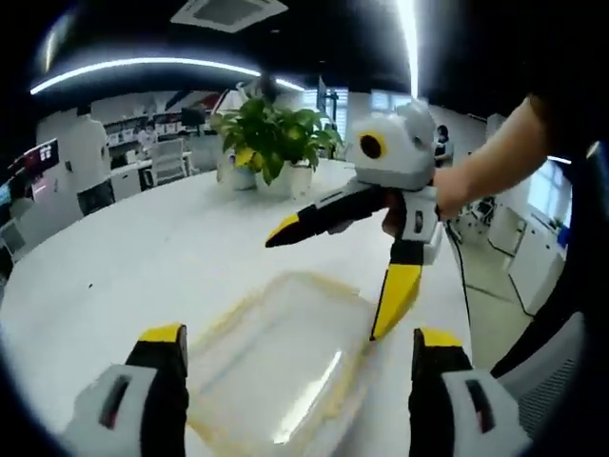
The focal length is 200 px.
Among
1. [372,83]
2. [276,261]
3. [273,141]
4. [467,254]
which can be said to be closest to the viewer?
[276,261]

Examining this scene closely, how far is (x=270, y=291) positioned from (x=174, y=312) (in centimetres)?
14.4

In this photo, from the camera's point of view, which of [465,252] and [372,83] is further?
[372,83]

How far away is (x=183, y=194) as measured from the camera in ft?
2.21

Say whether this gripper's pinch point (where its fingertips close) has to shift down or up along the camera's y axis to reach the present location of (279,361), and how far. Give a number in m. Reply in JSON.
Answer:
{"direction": "down", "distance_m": 0.085}

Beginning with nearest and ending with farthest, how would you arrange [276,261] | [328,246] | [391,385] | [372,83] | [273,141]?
[391,385]
[276,261]
[328,246]
[273,141]
[372,83]

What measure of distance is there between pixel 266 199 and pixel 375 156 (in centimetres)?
50.5

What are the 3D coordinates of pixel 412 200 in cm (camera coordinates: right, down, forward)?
(9.4, -3.0, 15.2)

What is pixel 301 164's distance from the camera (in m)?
0.59

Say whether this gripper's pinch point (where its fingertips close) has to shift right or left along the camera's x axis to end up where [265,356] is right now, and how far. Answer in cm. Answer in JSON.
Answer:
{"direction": "left", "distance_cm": 3.8}

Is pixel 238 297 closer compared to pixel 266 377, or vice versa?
pixel 266 377

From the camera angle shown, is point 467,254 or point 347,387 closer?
point 347,387

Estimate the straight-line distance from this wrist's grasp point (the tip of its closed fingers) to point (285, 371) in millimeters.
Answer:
104

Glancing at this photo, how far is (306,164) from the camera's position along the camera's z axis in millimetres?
600

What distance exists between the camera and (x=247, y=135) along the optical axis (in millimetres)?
509

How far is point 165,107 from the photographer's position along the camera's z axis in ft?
11.27

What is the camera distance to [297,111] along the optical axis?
50.6cm

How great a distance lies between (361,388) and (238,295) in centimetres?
20.1

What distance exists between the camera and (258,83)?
1236 mm

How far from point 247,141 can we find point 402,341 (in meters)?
0.57

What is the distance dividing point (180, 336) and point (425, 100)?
6.25 metres

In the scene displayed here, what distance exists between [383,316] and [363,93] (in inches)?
241.19

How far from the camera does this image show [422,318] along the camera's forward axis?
23.8 cm

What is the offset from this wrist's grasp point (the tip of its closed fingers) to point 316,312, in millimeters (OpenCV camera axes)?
(22, 52, 127)

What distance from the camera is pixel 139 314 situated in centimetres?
19.9

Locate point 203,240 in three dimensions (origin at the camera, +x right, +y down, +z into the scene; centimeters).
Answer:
(-20.9, 1.1, 39.0)

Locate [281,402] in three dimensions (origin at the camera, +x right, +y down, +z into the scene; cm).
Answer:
(-2.0, 15.9, 14.2)
